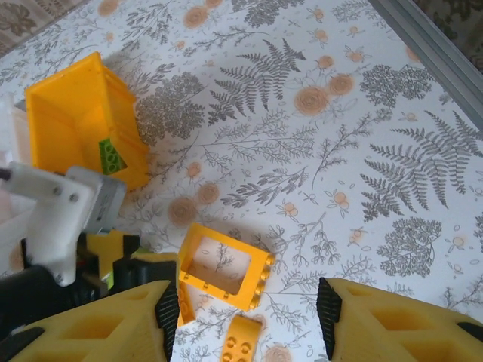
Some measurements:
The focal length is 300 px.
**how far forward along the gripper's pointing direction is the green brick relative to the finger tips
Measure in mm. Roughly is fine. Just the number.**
314

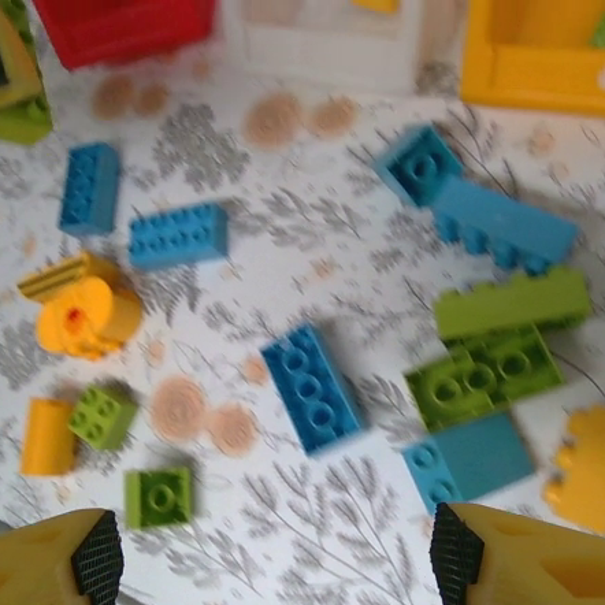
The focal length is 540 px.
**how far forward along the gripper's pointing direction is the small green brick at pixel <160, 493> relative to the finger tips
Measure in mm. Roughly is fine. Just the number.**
165

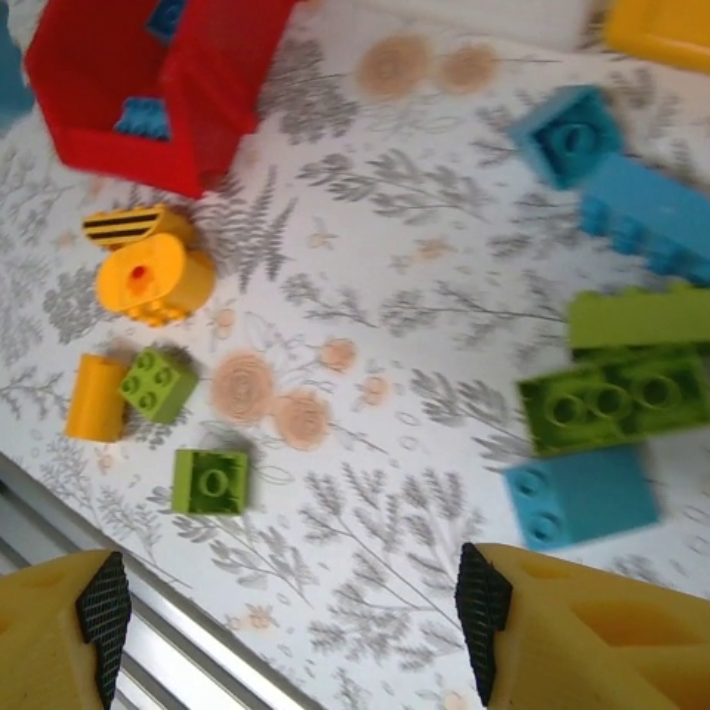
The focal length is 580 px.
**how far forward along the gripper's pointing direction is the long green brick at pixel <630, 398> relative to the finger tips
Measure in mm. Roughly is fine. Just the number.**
122

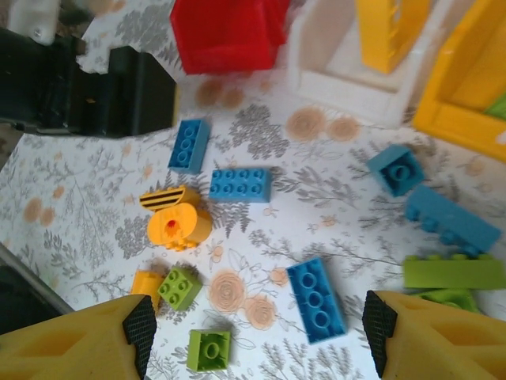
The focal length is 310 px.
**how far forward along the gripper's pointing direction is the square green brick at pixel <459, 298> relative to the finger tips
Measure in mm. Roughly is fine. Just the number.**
95

